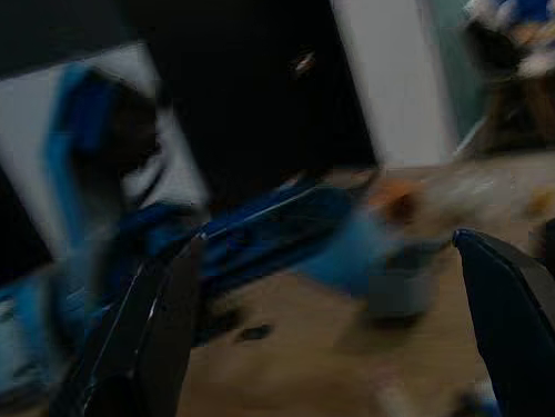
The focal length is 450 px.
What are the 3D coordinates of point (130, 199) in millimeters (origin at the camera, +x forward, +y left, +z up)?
(190, 61, 4)

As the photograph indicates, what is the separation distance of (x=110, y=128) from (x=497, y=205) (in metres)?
0.394

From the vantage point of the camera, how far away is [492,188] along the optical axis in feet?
1.515

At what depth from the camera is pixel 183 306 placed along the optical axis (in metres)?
0.093

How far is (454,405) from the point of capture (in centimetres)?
27.7

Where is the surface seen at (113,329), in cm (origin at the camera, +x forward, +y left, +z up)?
(7.4, 2.6, -1.9)

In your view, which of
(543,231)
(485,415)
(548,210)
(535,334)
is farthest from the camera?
(548,210)

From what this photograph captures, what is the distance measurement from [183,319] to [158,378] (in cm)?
1.7

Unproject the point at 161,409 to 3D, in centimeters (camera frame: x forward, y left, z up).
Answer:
(7.7, 1.9, -3.3)

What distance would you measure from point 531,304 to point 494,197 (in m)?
0.422

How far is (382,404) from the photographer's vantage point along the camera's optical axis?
0.986ft

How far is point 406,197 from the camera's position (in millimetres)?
495

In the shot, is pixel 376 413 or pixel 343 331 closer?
pixel 376 413

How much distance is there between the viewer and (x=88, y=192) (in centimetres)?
17.7

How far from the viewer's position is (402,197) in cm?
49.5

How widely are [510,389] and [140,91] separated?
17.7cm

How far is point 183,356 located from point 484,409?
9.17 inches

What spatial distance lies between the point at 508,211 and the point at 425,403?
0.794 ft

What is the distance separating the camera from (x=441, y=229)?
478 mm

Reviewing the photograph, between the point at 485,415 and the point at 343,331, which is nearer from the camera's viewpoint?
the point at 485,415

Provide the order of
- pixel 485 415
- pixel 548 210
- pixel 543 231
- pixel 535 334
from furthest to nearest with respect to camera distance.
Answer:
pixel 548 210
pixel 543 231
pixel 485 415
pixel 535 334

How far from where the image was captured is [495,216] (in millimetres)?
447

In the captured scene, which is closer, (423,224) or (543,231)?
(543,231)
